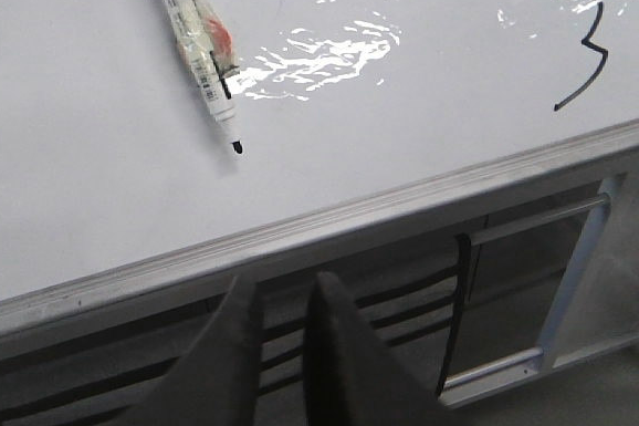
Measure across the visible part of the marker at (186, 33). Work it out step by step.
Actual span ≈ 1.6 cm
Opposite edges: (176, 38), (203, 26)
Apparent span = √((203 - 176)² + (38 - 26)²) = 30 px
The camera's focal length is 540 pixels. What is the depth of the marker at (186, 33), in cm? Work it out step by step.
Depth = focal length · actual span / apparent span = 540 · 1.6 / 30 = 28.8 cm
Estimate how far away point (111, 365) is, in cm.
41.2
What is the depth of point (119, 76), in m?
0.306
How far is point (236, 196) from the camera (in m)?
0.326
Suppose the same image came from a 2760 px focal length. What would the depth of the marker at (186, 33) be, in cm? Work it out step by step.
Depth = focal length · actual span / apparent span = 2760 · 1.6 / 30 = 147.2 cm
